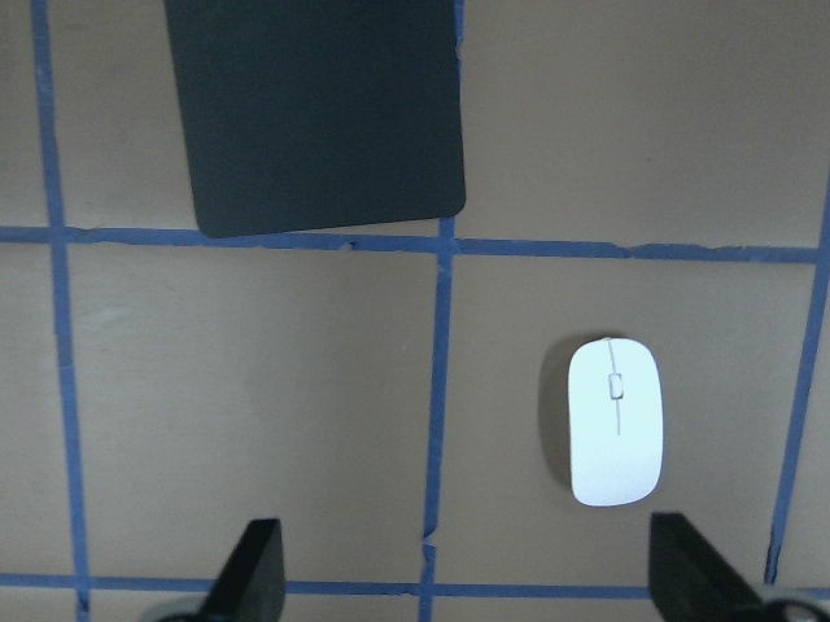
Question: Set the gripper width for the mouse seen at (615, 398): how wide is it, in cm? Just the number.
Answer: 5.7

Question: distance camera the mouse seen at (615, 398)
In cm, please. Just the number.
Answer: 36.8

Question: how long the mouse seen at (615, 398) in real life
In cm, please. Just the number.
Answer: 10.8

